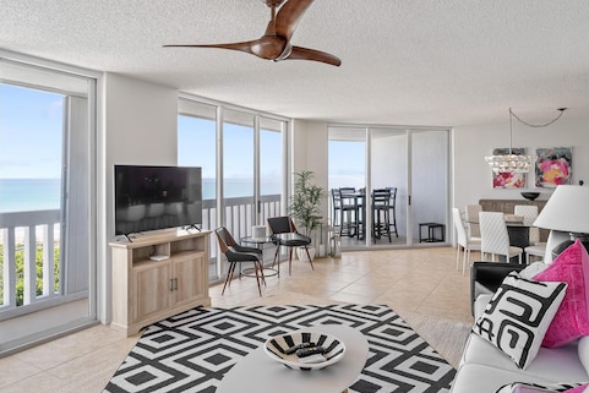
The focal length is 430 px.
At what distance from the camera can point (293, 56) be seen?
2.75 m

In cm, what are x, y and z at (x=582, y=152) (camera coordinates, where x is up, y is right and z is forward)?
(74, 488, 743)

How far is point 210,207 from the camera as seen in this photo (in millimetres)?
5795

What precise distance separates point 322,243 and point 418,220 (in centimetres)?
252

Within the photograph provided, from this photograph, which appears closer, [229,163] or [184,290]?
[184,290]

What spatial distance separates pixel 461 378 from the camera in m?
1.94

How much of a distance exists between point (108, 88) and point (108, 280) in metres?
1.82

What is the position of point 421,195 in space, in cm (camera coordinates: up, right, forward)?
(2, 258, 878)

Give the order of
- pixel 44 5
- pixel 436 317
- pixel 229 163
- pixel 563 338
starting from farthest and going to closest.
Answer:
pixel 229 163 → pixel 436 317 → pixel 44 5 → pixel 563 338

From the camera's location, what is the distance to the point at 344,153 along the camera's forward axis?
26.5ft

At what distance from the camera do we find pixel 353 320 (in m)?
4.06

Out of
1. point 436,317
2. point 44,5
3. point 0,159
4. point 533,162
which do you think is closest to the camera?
point 44,5

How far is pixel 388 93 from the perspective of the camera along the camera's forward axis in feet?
17.1

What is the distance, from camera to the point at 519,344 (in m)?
2.08

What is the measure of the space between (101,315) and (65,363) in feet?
2.99

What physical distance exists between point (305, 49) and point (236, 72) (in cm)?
161

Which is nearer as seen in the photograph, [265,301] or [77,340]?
[77,340]

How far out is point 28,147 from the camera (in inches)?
149

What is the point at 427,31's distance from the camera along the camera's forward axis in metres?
3.09

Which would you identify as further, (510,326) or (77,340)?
(77,340)

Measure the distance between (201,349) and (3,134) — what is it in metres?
2.41

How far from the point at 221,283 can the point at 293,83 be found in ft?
8.91

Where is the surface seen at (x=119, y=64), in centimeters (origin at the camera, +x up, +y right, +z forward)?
(116, -154, 377)
